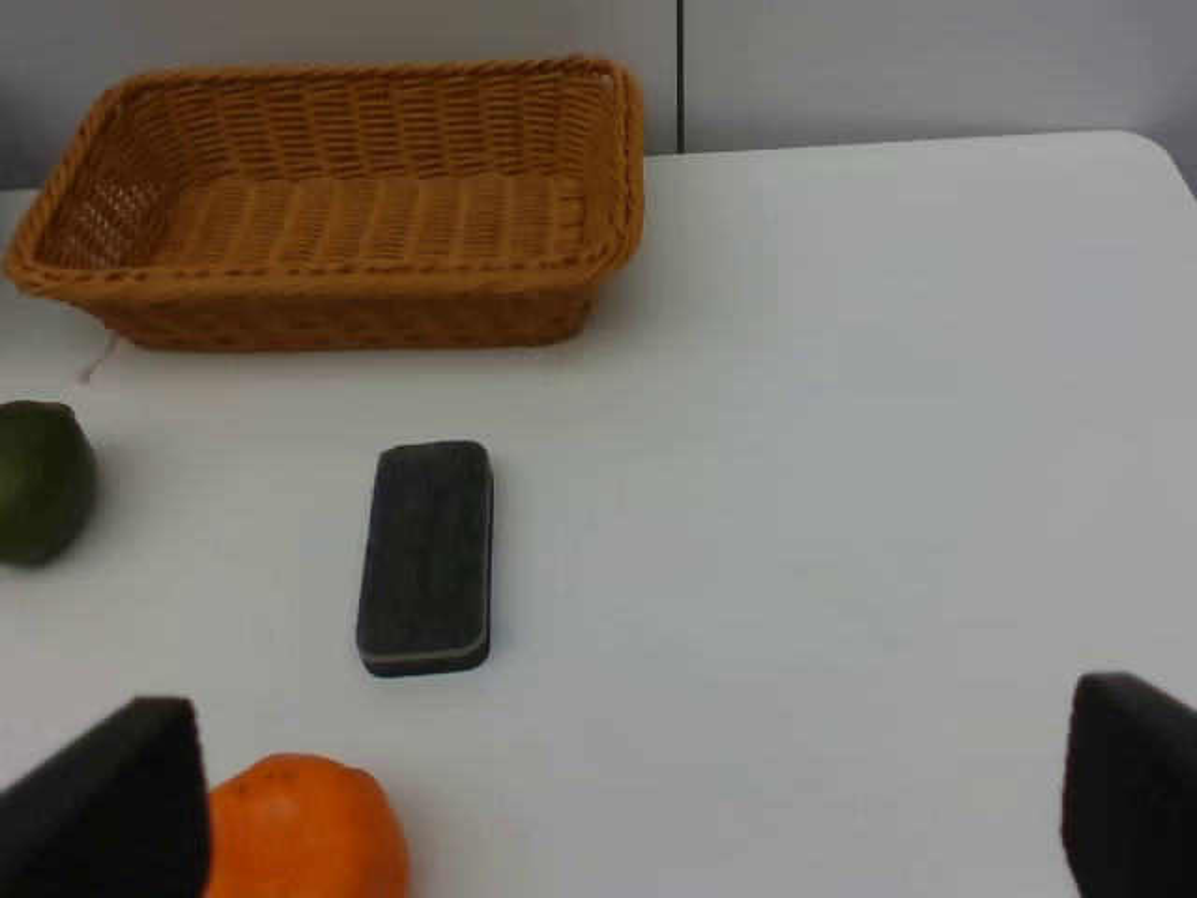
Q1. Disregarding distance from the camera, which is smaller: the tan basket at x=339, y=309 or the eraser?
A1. The eraser.

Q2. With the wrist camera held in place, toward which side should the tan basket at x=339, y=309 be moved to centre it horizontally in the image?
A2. Right.

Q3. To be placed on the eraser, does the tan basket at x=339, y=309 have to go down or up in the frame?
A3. Down.

